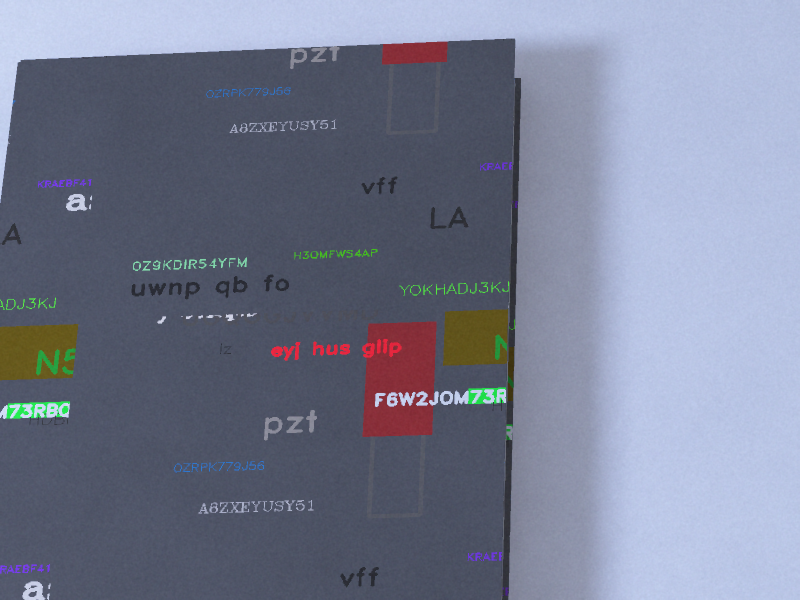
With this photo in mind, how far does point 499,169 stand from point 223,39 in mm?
105

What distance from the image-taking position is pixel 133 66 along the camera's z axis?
988mm

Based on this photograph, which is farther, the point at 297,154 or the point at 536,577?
the point at 297,154

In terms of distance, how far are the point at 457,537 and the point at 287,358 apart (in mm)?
72

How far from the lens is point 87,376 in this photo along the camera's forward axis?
93.1 centimetres

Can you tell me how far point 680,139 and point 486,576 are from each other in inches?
6.09

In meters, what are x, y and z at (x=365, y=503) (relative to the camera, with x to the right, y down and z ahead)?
(-0.009, 0.051, 0.899)

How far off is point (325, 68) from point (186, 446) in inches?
4.89

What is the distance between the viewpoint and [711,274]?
949mm

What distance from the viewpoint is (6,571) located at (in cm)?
90.0

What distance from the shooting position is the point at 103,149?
3.191 feet

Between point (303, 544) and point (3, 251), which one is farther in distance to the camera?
point (3, 251)

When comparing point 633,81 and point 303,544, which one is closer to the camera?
point 303,544

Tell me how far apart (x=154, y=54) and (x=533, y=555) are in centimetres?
18.6

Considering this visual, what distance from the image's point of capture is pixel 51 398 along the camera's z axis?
0.93 m

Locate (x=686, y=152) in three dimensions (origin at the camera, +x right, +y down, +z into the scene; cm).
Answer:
(7.8, -4.0, 97.2)

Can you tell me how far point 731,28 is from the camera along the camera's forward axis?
0.99 meters

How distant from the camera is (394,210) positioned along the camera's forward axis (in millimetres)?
949

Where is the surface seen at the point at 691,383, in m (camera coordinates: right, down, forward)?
(0.076, 0.022, 0.930)

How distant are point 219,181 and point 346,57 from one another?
0.05 meters

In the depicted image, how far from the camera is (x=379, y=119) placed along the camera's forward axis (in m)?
0.97
